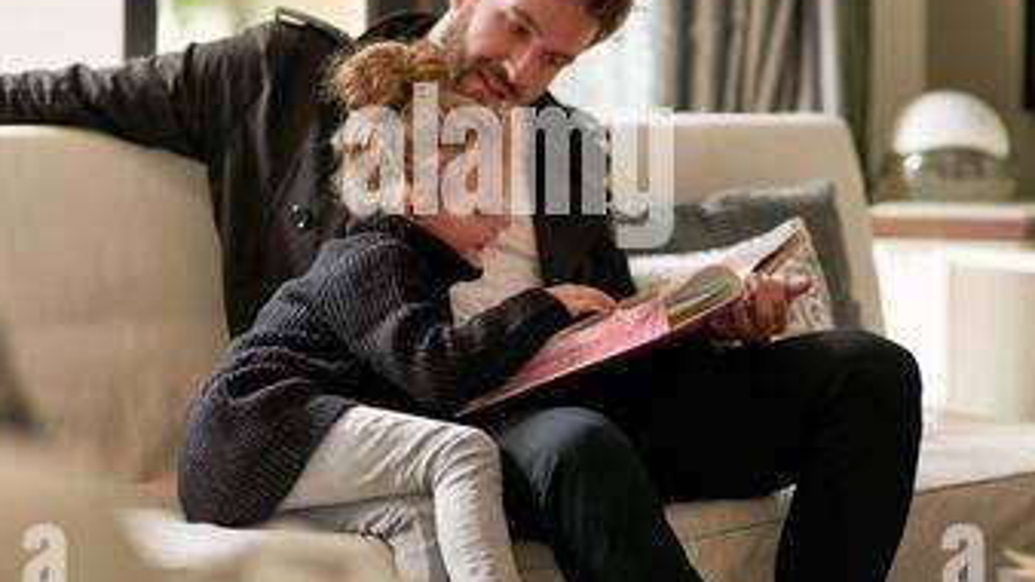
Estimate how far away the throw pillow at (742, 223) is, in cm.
305.9
